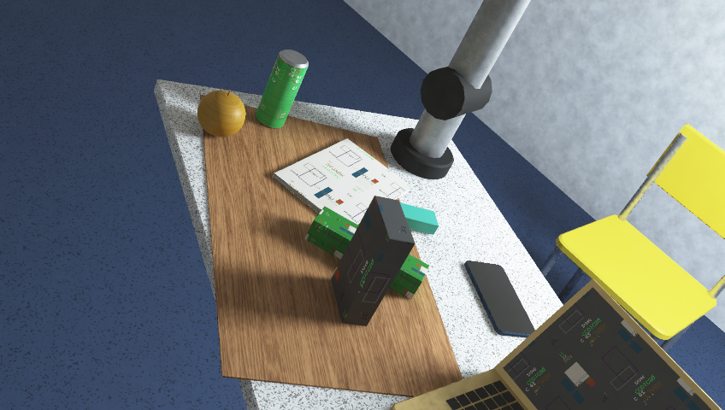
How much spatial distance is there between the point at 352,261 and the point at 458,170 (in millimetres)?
531

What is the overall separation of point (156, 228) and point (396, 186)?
1298mm

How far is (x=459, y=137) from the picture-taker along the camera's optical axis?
3.82 m

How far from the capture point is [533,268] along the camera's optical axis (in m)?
1.42

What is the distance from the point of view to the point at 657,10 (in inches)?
132.97

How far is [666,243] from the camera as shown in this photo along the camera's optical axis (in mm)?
3522

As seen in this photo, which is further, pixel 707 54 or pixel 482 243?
pixel 707 54

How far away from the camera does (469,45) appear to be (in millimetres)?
1386

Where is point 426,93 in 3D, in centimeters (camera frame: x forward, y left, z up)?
(144.5, -11.3, 19.7)

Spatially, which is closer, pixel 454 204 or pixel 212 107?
pixel 212 107

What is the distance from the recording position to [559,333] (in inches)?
44.39

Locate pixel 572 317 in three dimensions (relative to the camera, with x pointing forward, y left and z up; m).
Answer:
(1.127, -0.290, -0.155)

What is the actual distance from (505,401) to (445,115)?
53.5cm

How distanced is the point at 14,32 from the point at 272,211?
222.3cm

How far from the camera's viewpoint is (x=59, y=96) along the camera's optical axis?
2.83 metres

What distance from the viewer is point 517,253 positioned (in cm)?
143.8

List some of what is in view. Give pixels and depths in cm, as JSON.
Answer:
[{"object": "can", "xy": [281, 89], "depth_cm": 137.4}, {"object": "phone", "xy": [499, 299], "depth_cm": 129.4}]

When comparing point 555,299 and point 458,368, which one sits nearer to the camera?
point 458,368
